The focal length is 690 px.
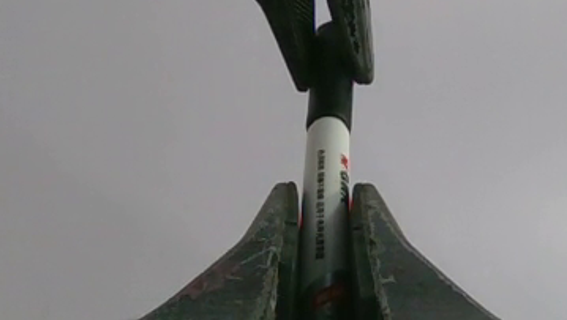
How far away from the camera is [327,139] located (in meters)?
0.153

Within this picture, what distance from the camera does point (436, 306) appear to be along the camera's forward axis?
79 millimetres

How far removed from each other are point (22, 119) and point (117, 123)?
8.1cm

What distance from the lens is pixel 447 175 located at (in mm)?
740

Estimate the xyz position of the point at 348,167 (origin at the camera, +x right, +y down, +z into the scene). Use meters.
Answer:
(0.014, 0.002, 0.147)

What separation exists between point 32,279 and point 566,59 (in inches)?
24.04

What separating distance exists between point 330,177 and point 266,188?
22.01 inches

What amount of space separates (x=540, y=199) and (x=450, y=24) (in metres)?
0.234

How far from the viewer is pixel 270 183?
697mm

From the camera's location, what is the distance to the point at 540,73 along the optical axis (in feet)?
2.488

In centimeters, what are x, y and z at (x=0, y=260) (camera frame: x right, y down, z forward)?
(-24.9, 8.8, 64.0)

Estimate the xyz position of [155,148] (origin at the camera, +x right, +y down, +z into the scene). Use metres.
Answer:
(-0.120, -0.012, 0.664)

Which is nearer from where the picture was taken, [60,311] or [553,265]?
[60,311]

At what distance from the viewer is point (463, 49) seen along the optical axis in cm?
72.8

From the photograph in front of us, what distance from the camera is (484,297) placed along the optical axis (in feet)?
2.530

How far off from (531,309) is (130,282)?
45.3 cm

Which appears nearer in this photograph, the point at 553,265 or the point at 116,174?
the point at 116,174

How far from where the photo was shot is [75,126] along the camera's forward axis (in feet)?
2.111

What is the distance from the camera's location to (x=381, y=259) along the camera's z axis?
0.095 m

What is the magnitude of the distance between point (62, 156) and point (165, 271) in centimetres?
14.5
